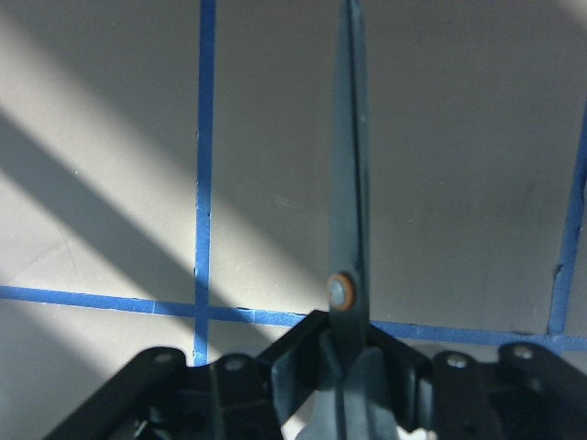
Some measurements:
[request] Give the depth of the scissors @ 348,182 relative to the camera. (Unit: millimeters) Number only.
[reply] 124
[request] how far apart the spot at 282,396 and the scissors @ 348,182
(Unit: millimeters) Number only.
[reply] 61
[request] Okay, how far behind the spot at 304,384 does the spot at 129,107 sit? (Unit: millimeters) Number only.
[reply] 155
[request] Tell me the distance between the camera and the spot at 269,90. (Unit: millimeters) Number only.
[reply] 264
[request] quick check: the spot at 480,224 or the spot at 282,396 closer to cam?
[reply] spot at 282,396
[request] Distance of the spot at 303,218 from the lens? (Unit: millimeters) Number only.
[reply] 275
